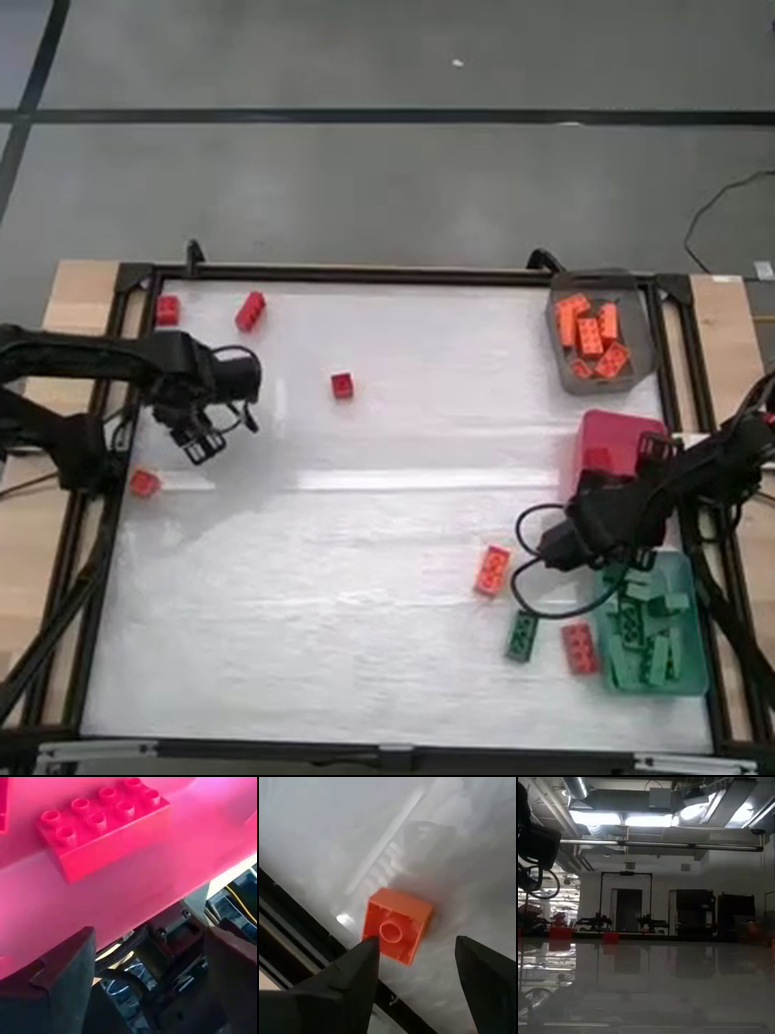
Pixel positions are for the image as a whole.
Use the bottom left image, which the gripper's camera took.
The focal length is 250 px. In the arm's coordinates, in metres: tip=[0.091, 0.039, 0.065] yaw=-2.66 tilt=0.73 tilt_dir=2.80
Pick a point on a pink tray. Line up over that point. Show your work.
Pink tray: at (111, 902)
Spot straight below the gripper: (107, 878)
Gap right in the image ≈ -0.003 m
Gap up in the image ≈ -0.008 m
Image right, in the arm's axes = (cos(yaw), sin(yaw)) = (cos(-2.66), sin(-2.66)) = (-0.886, -0.463)
Image up, in the arm's axes = (-sin(yaw), cos(yaw)) = (0.463, -0.886)
Move = gap right × image right + gap up × image up = -0.003 × (-0.886, -0.463) + (-0.008) × (0.463, -0.886) = (-0.001, 0.008) m
New position = tip + move = (0.091, 0.039) + (-0.001, 0.008) = (0.090, 0.047) m
Distance to move = √((-0.001)² + 0.008²) = 0.008 m
Lined up already (within 0.02 m)? 0.008 < 0.02, so yes
